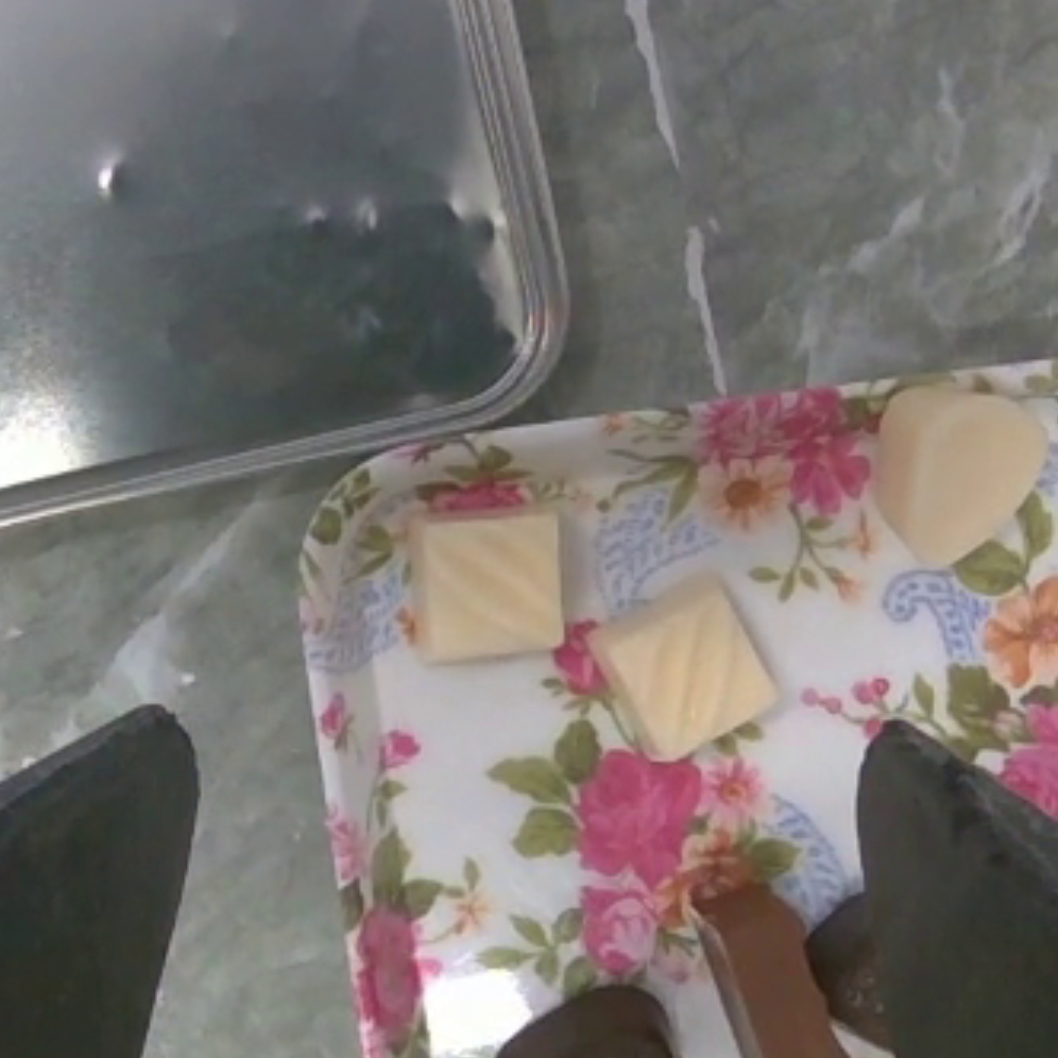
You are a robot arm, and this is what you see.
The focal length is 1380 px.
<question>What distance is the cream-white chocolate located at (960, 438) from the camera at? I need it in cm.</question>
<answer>23.4 centimetres.</answer>
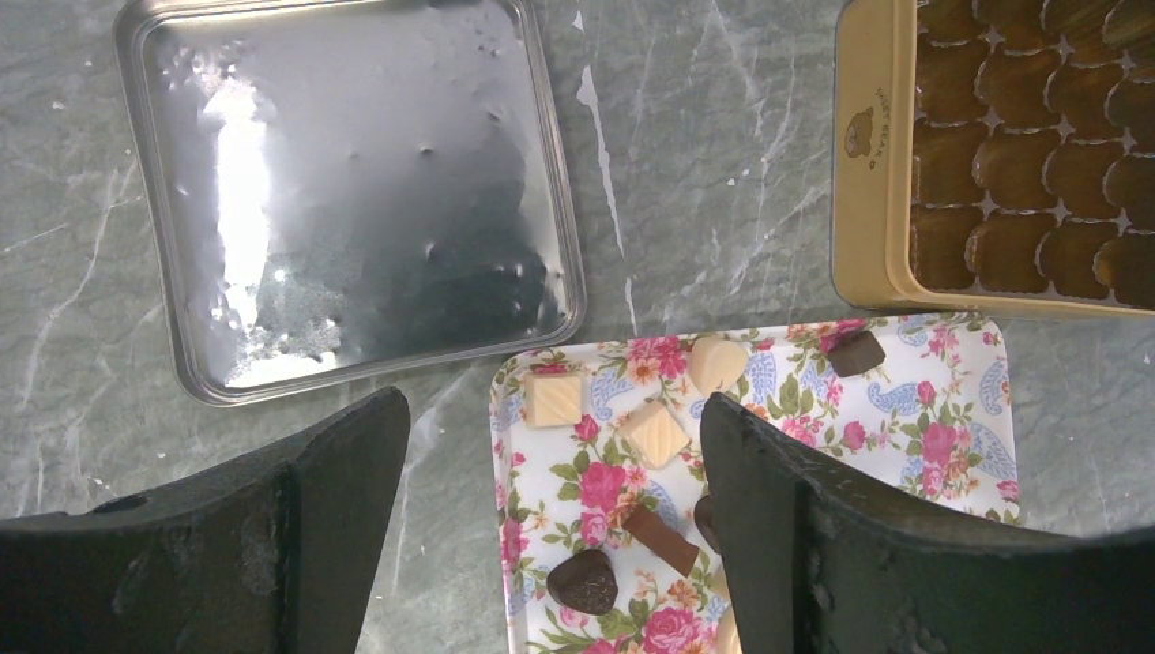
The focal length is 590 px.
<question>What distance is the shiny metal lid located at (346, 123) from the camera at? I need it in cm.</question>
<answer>28.0 centimetres.</answer>
